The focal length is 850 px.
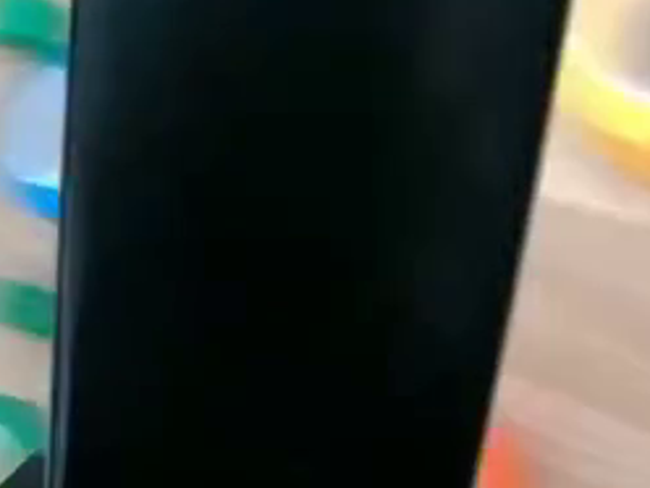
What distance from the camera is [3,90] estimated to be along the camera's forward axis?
36.0cm

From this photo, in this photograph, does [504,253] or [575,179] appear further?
[575,179]

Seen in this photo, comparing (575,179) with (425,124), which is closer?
(425,124)

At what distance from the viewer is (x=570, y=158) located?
0.260 meters

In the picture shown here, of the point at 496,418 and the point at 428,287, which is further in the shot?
the point at 496,418

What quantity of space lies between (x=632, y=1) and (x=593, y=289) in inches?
2.86

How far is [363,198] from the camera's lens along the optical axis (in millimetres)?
57

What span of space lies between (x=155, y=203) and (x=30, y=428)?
0.819 ft

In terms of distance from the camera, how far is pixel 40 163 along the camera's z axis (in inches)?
13.27

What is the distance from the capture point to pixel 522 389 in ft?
0.807

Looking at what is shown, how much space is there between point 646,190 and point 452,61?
0.207m

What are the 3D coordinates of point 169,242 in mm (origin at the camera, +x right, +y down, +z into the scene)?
(-10, 0, 56)

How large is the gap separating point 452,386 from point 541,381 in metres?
0.193

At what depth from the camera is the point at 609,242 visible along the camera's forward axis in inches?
9.83

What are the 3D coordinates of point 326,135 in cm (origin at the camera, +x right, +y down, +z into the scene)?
(0.0, -0.7, 5.6)

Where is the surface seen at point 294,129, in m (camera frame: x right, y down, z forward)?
(-0.002, -0.007, 0.056)

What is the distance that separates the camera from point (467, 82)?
56 millimetres

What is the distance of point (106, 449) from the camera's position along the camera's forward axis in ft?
0.188

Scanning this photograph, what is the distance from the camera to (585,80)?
9.47 inches

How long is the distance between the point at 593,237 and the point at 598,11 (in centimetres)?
5.8
